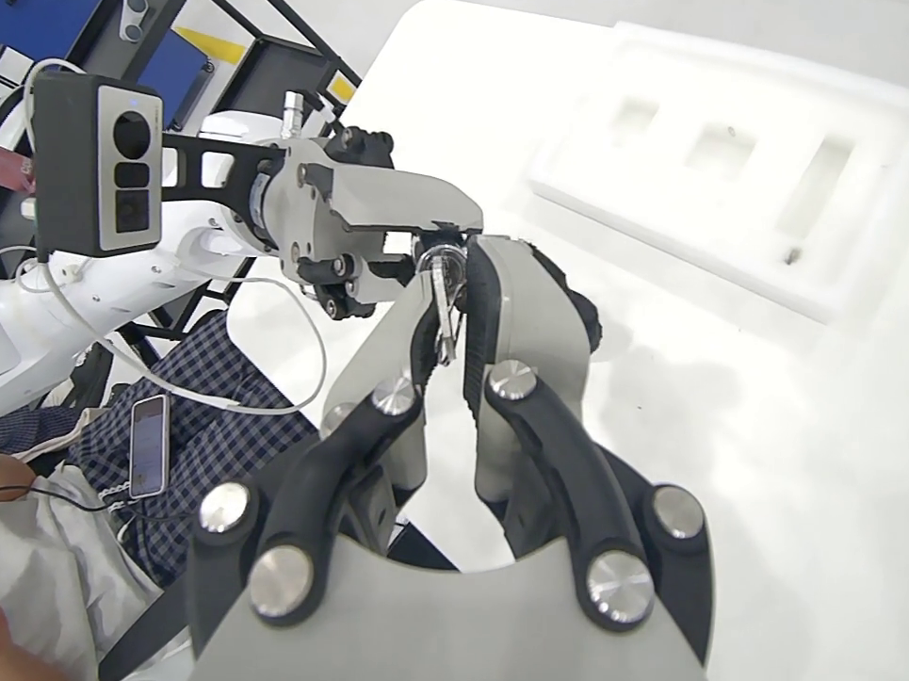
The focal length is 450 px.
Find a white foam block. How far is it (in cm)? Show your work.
Location: (765, 168)
Edge pixels: (595, 81), (888, 214)
Size in pixels = sqrt((888 - 595)^2 + (214 - 81)^2) = 322 px
Actual size: about 29.6 cm
Depth = focal length * actual size / size in pixels = 450 * 29.6 / 322 = 41.4 cm
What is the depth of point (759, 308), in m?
0.398
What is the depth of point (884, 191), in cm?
35.1
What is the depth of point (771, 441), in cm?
36.8
